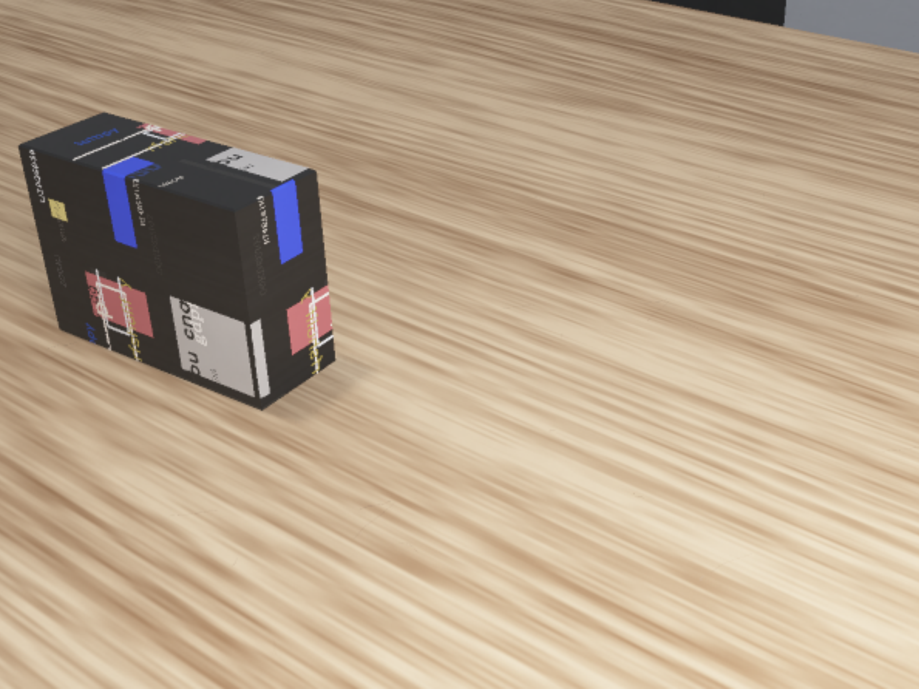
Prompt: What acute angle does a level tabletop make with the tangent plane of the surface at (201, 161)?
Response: 0 deg

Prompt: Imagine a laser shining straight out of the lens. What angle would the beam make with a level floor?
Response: 31 deg

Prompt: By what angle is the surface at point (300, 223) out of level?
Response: 90 deg

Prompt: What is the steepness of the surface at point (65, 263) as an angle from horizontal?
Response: 90 deg

